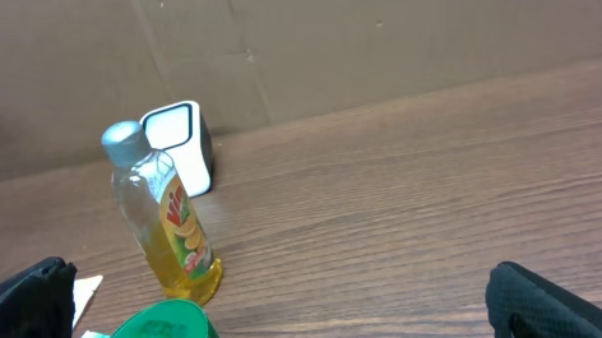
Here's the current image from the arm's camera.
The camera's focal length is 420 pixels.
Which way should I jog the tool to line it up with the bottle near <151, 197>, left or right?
My answer: left.

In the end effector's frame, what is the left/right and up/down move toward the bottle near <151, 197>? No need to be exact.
You'd move 11 cm left and 11 cm down.

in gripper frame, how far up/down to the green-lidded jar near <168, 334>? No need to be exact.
Go 13 cm down.

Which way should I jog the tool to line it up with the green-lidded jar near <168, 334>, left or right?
My answer: left.

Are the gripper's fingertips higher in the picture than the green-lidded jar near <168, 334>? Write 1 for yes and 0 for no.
1.

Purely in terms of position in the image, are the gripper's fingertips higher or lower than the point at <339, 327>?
In the image, the gripper's fingertips appear higher than the point at <339, 327>.

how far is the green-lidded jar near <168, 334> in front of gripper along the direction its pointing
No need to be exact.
9 cm more.

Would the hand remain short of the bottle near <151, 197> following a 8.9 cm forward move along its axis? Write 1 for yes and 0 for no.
1

